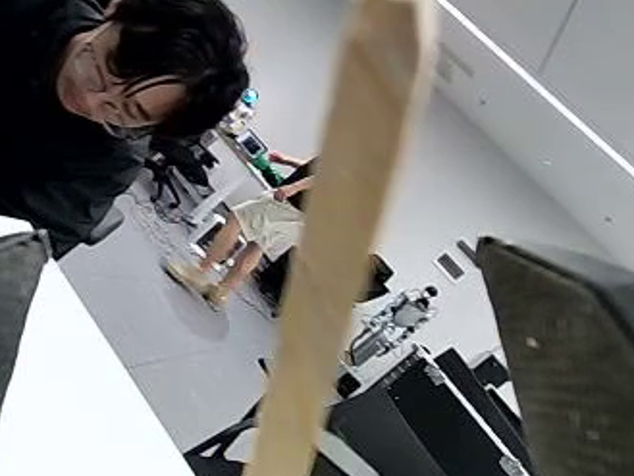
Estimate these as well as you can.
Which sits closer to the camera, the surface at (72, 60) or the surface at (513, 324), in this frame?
the surface at (513, 324)

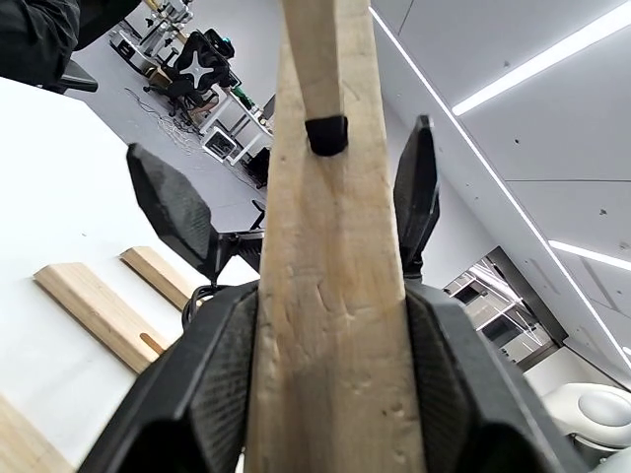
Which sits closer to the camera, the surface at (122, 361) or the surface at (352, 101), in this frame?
the surface at (352, 101)

